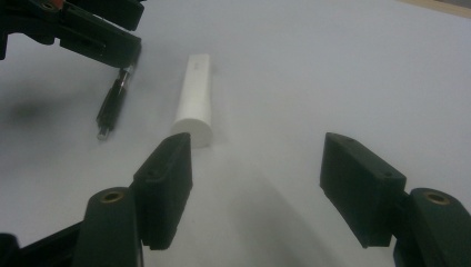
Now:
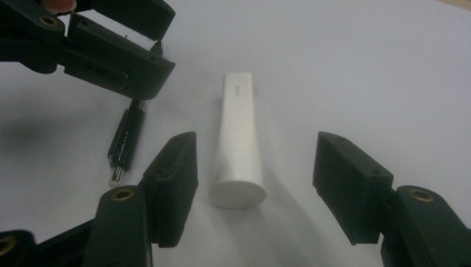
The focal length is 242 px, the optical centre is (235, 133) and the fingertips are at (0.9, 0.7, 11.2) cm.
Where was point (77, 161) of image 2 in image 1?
[72, 127]
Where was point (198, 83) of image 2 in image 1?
[169, 68]
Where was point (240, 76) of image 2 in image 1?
[200, 56]
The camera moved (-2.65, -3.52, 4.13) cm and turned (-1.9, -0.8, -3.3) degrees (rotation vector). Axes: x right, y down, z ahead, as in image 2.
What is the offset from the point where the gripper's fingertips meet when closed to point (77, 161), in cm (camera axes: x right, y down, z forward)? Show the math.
Same point in image 1: (72, 127)
Lens distortion: small
Corrected for the turn = (72, 127) rotated by (1.9, 0.8, 3.3) degrees = (77, 110)
Disparity in y = 110 - 161 = -51 px
Pixels from centre = 110 - 133 = -23 px
Depth = (focal length * move down - pixels from centre * move ahead) / disparity = (242 * (-3.52) - (-23) * 4.13) / (-51) = (-851.84 - (-94.99)) / (-51) = -756.85 / (-51) = 14.8 cm
Right of the camera = (x - centre x) * depth / focal length = (77 - 235) * 14.8 / 242 = -9.7 cm
Down from the camera = (y - centre y) * depth / focal length = (161 - 133) * 14.8 / 242 = 1.7 cm
From the fingertips = (right, down, depth) - fingertips = (-9.7, 1.7, 14.8) - (0.9, 0.7, 11.2) = (-10.6, 1.0, 3.6) cm
Between the fingers? no
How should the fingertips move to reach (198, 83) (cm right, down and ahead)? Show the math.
Same point in image 1: (169, 68)
Lens distortion: small
Corrected for the turn = (169, 68) rotated by (1.9, 0.8, 3.3) degrees = (176, 56)
Disparity in y = 56 - 83 = -27 px
Pixels from centre = 56 - 133 = -77 px
Depth = (focal length * move down - pixels from centre * move ahead) / disparity = (242 * (-3.52) - (-77) * 4.13) / (-27) = (-851.84 - (-318.01)) / (-27) = -533.83 / (-27) = 19.8 cm
Right of the camera = (x - centre x) * depth / focal length = (198 - 235) * 19.8 / 242 = -3.0 cm
Down from the camera = (y - centre y) * depth / focal length = (83 - 133) * 19.8 / 242 = -4.1 cm
From the fingertips = (right, down, depth) - fingertips = (-3.0, -4.1, 19.8) - (0.9, 0.7, 11.2) = (-3.9, -4.8, 8.6) cm
Between the fingers? no
